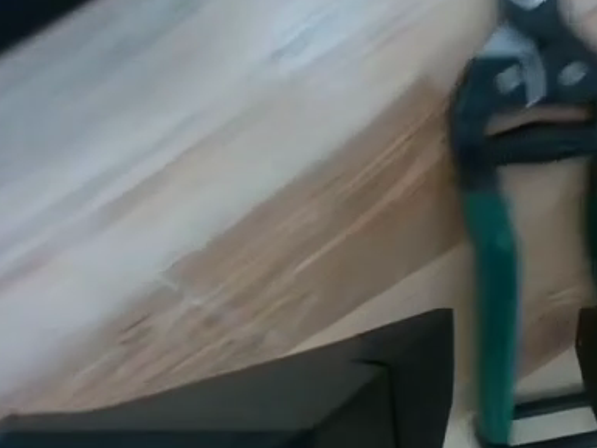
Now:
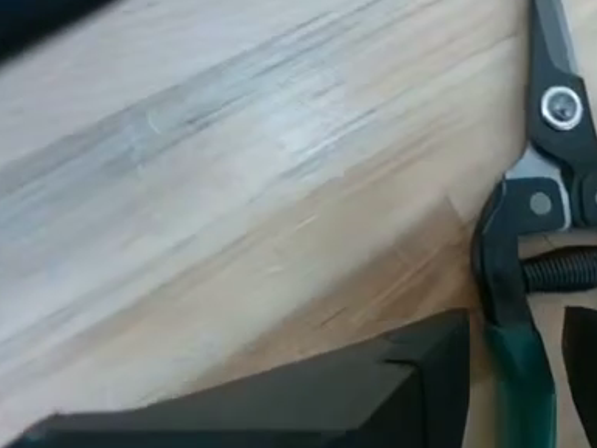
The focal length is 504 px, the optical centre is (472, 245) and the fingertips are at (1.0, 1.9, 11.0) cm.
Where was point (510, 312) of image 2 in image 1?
[483, 181]
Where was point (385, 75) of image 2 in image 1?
out of view
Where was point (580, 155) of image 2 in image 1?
[548, 32]
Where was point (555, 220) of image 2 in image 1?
[521, 98]
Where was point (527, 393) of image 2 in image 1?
[500, 265]
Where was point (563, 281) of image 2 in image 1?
[534, 154]
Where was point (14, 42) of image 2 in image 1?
out of view
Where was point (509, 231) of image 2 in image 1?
[479, 109]
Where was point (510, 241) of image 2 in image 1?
[481, 118]
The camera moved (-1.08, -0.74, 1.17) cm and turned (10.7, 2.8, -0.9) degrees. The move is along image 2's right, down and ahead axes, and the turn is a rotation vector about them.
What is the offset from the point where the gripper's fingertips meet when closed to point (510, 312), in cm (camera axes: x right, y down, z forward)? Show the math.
Same point in image 1: (483, 181)
Lens distortion: small
Corrected for the turn = (483, 181) rotated by (-10.7, -2.8, 0.9) degrees = (459, 275)
Parallax in x = 459 - 510 = -51 px
Pixels from centre = 459 - 472 = -13 px
Depth = (focal length * move right - pixels from centre * move ahead) / parallax = (504 * (-1.08) - (-13) * 1.17) / (-51) = (-544.32 - (-15.21)) / (-51) = -529.11 / (-51) = 10.4 cm
Right of the camera = (x - centre x) * depth / focal length = (510 - 472) * 10.4 / 504 = 0.8 cm
Down from the camera = (y - centre y) * depth / focal length = (312 - 245) * 10.4 / 504 = 1.4 cm
From the fingertips = (right, down, depth) - fingertips = (0.8, 1.4, 10.4) - (1.0, 1.9, 11.0) = (-0.2, -0.5, -0.6) cm
Is that point where the fingertips would close? yes
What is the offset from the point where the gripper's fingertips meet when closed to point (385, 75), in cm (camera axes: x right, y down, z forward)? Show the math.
Same point in image 1: out of view, so can't triangulate
Estimated depth ~ 10.7 cm
Right of the camera = (x - centre x) * depth / focal length = (385 - 472) * 10.7 / 504 = -1.8 cm
Down from the camera = (y - centre y) * depth / focal length = (75 - 245) * 10.7 / 504 = -3.6 cm
From the fingertips = (right, down, depth) - fingertips = (-1.8, -3.6, 10.7) - (1.0, 1.9, 11.0) = (-2.8, -5.5, -0.3) cm
Is that point where the fingertips would close? no
